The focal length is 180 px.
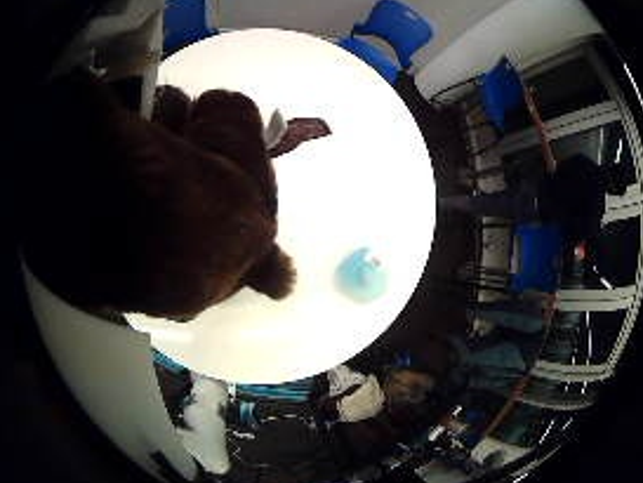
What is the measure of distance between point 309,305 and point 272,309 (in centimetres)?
8.8

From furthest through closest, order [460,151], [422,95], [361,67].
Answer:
[460,151] > [422,95] > [361,67]

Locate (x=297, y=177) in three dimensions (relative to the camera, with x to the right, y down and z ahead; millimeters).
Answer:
(-57, -147, 392)

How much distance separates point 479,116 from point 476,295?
2.45 m

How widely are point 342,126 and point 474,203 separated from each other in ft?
4.27

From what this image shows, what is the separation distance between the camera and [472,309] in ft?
3.35

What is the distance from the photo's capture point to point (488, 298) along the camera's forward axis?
166.6cm

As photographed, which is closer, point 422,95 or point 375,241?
point 375,241

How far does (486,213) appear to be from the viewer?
969mm

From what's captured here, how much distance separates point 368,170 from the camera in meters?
0.44

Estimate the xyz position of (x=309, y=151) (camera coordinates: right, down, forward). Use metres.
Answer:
(-0.032, -0.217, 0.394)

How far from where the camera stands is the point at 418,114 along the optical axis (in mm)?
1389

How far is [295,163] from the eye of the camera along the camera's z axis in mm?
388

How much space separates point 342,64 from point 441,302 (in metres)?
2.06

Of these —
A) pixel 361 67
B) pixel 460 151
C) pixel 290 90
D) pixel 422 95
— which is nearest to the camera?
pixel 290 90

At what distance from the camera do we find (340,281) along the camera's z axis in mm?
381

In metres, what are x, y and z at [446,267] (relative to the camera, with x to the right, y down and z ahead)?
(1.264, 0.311, 1.549)

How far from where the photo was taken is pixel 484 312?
0.92 meters

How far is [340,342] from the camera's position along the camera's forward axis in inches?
17.25

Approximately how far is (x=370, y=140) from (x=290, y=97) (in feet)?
0.84

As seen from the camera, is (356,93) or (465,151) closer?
(356,93)

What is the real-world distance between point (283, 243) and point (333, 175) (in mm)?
204
